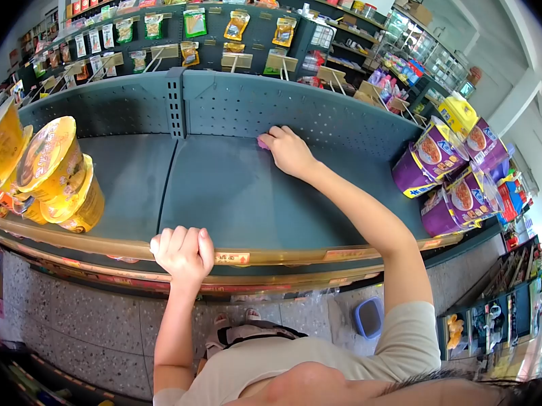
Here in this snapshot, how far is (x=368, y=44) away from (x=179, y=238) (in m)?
4.235

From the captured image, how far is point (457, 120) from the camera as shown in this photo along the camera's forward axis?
0.535 m

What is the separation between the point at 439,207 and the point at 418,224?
8.0 cm

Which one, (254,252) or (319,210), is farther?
(319,210)

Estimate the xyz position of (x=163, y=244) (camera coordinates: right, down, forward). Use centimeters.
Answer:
(-15.2, 5.8, 26.4)

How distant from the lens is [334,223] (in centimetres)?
39.9

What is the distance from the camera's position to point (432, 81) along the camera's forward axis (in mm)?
1297

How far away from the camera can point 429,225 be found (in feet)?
1.468

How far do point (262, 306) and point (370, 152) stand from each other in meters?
1.246

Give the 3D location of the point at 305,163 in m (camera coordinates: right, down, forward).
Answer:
(0.064, -0.073, 0.379)

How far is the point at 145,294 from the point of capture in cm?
116.7

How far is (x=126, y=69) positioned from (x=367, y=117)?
6.400ft

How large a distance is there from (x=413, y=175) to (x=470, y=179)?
164 mm

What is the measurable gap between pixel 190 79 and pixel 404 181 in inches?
22.09

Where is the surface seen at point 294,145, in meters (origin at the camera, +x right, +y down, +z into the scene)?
(0.044, -0.110, 0.385)

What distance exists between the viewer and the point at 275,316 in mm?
1340

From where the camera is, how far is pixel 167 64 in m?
1.462

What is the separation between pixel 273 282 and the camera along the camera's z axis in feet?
2.519

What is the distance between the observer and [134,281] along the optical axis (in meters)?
0.656
